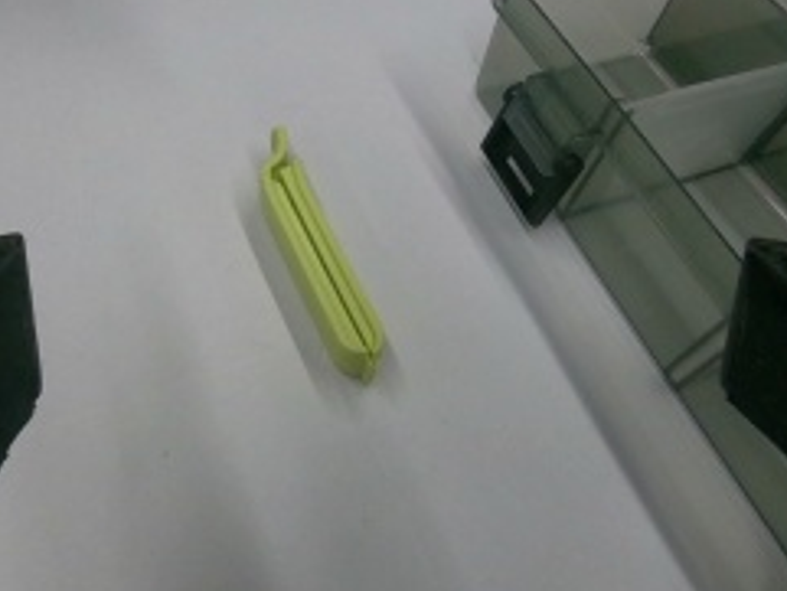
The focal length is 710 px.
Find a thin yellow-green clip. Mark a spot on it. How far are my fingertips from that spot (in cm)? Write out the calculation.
Where the fingertips would meet: at (375, 256), depth: about 11.2 cm
Thin yellow-green clip: at (337, 302), depth: about 15.3 cm
Forward = object depth - fingertip depth = 15.3 - 11.2 = 4.1 cm
Right of the fingertips: about -0.5 cm
Down from the fingertips: about 1.2 cm
Total distance = sqrt(forward^2 + right^2 + down^2) = sqrt(4.1^2 + (-0.5)^2 + 1.2^2) = 4.3 cm
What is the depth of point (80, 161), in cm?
18.4
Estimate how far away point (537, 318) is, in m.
0.17
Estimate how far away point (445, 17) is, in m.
0.23
